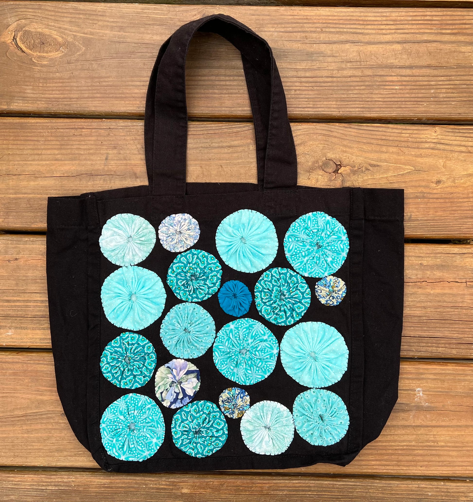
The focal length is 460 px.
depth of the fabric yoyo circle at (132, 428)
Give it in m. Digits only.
0.555
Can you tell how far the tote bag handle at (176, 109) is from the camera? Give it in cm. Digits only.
56.7
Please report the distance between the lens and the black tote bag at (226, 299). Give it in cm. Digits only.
55.6
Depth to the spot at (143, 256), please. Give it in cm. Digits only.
55.5
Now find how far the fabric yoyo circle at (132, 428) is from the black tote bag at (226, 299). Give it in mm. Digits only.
192
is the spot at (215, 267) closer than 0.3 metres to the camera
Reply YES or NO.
NO
